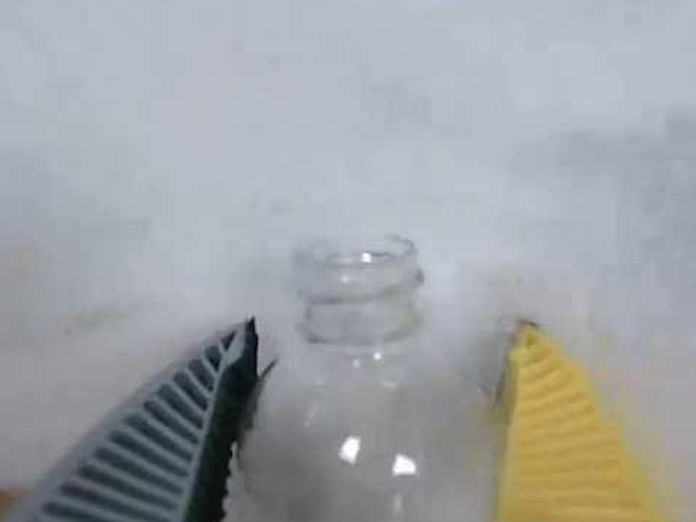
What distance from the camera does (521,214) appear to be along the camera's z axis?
0.120 m

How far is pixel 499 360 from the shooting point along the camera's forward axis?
0.121 metres

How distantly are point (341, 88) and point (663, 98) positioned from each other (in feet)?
0.178

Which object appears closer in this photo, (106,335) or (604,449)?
(604,449)

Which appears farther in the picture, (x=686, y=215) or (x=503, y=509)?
(x=686, y=215)

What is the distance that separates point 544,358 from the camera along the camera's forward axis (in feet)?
0.384

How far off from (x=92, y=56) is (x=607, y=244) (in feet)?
0.316

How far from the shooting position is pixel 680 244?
0.121m

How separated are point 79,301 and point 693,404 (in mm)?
118

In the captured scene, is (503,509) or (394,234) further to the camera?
(394,234)

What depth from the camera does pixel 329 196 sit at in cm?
11.9

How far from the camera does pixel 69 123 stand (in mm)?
113

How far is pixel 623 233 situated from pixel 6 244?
0.113 m

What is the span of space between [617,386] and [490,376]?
0.027 meters

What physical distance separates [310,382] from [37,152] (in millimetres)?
63

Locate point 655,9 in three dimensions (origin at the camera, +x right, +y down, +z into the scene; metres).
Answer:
(0.050, -0.041, 0.110)

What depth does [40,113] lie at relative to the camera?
11.3cm

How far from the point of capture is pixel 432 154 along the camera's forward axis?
0.382ft

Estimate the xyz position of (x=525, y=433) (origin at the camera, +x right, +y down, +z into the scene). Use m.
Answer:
(0.027, 0.026, 0.103)

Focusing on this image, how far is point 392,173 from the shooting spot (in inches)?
4.63

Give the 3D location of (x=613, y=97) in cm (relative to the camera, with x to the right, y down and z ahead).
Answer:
(4.5, -2.8, 11.4)
